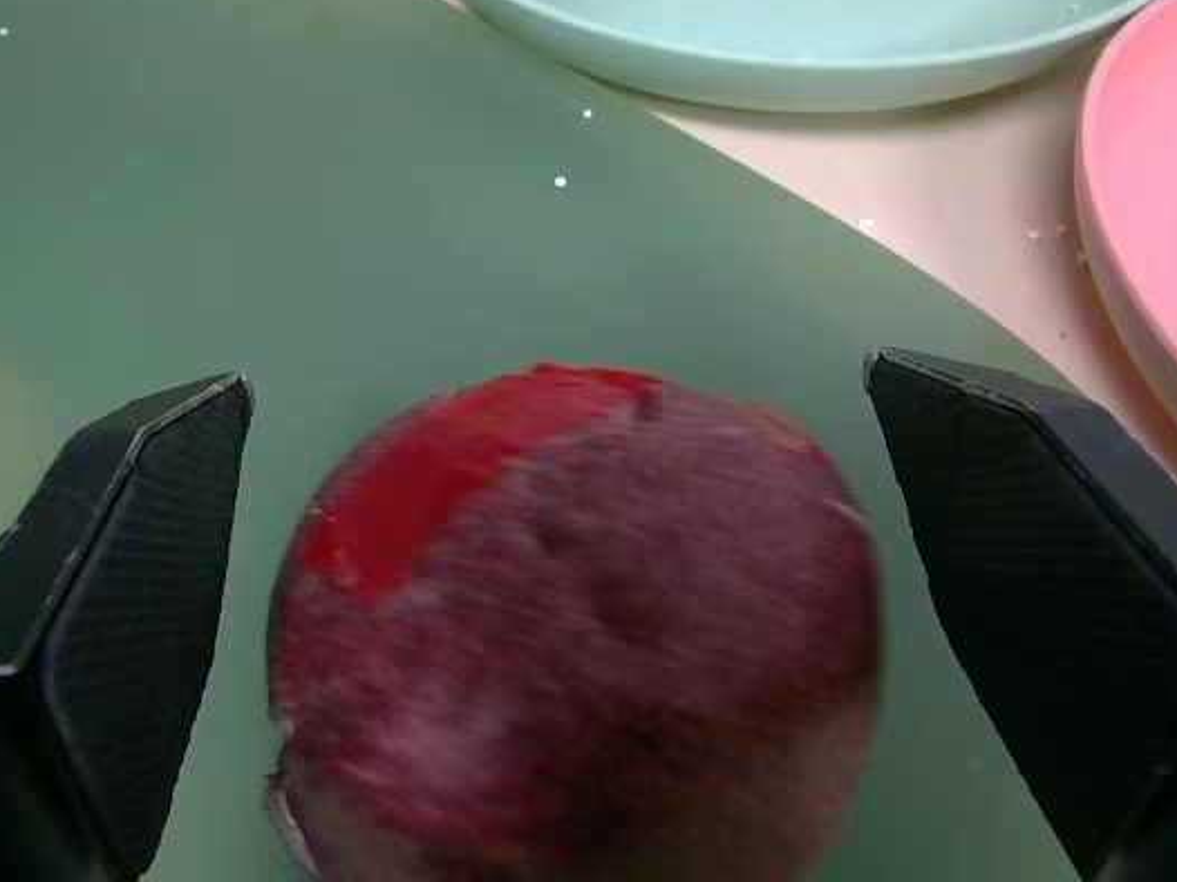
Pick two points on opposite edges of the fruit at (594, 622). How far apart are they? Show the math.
Physical size ≈ 5.7 cm
Endpoints: (269, 622), (880, 622)
Size in pixels = 880 - 269 = 611 px
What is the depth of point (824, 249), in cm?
16.7
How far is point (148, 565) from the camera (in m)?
0.070
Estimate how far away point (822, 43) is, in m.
0.208
